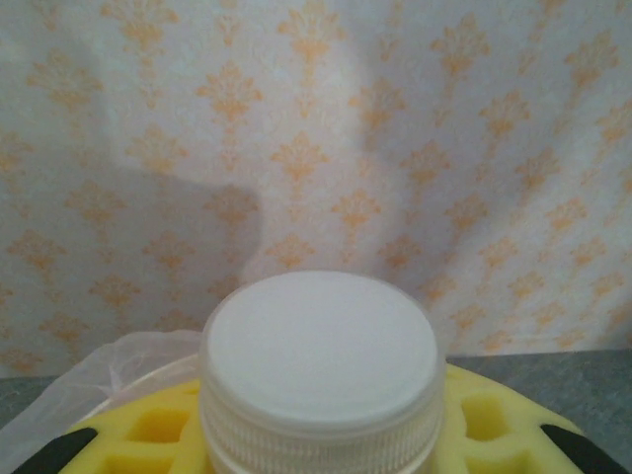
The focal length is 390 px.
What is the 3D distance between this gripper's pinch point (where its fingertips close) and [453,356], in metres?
0.628

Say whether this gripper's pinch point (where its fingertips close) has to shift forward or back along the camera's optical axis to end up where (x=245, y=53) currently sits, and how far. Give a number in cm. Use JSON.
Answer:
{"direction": "forward", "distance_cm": 24.8}

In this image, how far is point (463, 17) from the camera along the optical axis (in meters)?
0.348

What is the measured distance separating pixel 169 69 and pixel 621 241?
0.622 m

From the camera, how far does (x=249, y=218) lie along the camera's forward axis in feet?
1.452

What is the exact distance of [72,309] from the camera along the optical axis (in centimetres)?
48.5

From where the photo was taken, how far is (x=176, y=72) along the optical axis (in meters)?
0.343

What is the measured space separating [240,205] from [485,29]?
0.297 meters

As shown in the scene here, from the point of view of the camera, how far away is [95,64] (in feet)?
1.087

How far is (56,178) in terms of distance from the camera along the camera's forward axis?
0.385 metres

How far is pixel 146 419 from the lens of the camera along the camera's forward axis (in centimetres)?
6.7

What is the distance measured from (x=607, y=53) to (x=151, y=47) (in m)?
0.437

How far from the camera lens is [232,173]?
0.408m

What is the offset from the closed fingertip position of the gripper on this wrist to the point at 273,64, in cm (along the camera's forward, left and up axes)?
(25.7, 3.6, 19.2)

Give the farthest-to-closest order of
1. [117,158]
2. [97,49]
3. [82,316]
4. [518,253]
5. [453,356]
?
[453,356]
[518,253]
[82,316]
[117,158]
[97,49]

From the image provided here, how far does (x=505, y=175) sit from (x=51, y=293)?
56.0 centimetres

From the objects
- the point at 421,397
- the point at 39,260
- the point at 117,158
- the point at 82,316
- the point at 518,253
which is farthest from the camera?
the point at 518,253

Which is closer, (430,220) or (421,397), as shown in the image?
(421,397)

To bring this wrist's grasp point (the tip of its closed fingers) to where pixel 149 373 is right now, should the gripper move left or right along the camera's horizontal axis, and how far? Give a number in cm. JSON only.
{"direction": "left", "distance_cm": 9.8}

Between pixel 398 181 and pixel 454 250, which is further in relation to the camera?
pixel 454 250

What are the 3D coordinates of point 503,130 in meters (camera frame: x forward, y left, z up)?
(0.420, -0.209, 0.117)

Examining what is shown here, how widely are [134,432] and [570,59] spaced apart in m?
0.479

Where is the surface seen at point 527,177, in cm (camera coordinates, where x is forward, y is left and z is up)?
(46.0, -25.8, 7.2)

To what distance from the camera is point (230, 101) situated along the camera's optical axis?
0.365m

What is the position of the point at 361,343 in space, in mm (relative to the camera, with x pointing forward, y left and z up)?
(62, -8, -17)

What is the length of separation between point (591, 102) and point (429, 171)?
18.4cm

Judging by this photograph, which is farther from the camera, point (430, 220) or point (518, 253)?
point (518, 253)
